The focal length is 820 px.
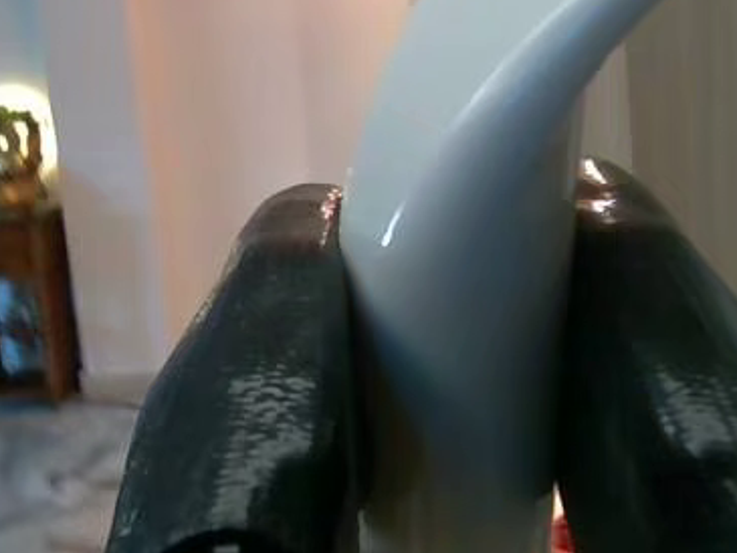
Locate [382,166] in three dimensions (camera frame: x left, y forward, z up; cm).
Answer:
(-0.1, 6.7, 0.9)

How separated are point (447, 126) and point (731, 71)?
2.938ft

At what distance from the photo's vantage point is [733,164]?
2.879 feet

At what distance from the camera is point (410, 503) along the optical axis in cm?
8.1

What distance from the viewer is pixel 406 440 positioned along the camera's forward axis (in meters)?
0.076

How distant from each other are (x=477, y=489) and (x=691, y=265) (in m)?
0.028

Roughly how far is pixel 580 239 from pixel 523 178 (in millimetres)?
13

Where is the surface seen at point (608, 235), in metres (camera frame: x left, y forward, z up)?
(-0.021, 0.072, 0.004)

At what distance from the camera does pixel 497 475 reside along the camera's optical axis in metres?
0.077

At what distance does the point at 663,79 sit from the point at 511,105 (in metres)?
0.874

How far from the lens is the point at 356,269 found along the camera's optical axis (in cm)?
6.9

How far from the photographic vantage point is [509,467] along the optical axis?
0.251 feet

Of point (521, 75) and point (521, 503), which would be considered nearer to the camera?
point (521, 75)

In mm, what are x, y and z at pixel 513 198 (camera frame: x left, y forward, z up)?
(-11, 62, 6)

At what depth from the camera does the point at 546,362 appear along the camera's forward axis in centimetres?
7.1

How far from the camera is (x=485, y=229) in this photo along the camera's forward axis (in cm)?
6.3

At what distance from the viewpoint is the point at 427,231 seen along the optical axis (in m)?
0.064
